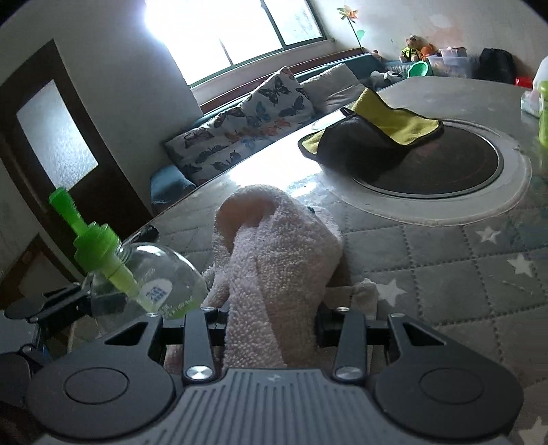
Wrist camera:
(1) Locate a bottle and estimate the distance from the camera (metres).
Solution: column 151, row 274, 0.13 m
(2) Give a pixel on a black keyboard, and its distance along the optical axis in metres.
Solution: This photo doesn't show any black keyboard.
